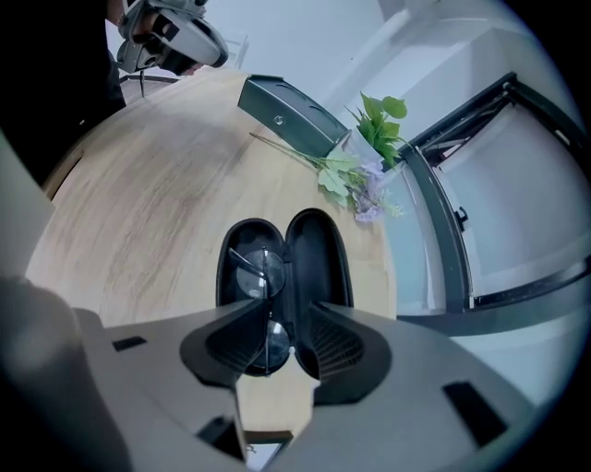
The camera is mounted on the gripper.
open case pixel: column 318, row 262
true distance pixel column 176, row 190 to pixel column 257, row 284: 16 centimetres
